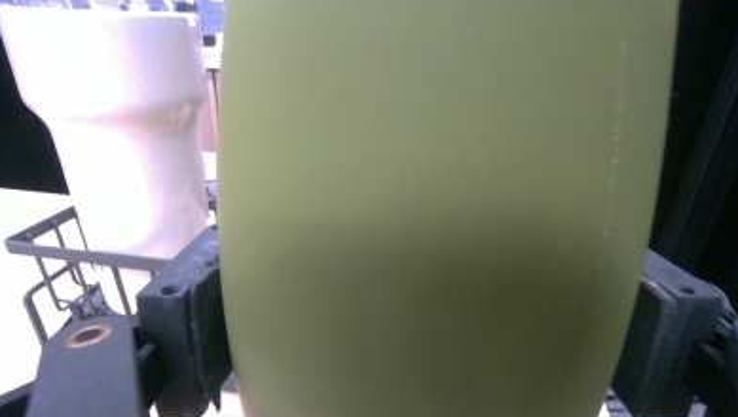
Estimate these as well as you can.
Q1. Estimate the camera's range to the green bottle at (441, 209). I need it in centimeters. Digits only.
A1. 5.2

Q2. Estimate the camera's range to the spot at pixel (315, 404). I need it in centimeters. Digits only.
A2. 6.4

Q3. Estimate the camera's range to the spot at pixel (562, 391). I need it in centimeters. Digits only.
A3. 6.2

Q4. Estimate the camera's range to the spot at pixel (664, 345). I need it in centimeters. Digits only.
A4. 6.9

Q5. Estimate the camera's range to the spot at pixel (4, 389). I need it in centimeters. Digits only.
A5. 27.7

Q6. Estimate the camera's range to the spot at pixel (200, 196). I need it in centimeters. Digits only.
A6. 27.5

